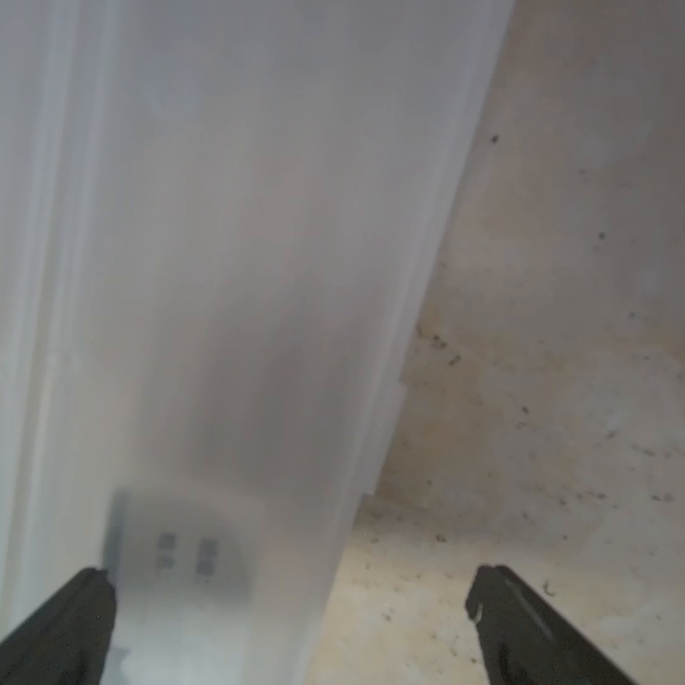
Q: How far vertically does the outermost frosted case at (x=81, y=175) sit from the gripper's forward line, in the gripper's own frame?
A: Estimate: 0.075 metres up.
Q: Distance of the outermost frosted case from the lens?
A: Roughly 0.094 metres.
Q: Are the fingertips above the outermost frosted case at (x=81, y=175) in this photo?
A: No.
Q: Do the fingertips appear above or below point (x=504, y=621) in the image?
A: The fingertips appear above point (x=504, y=621) in the image.
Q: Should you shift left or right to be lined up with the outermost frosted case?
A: It's left for the outermost frosted case.
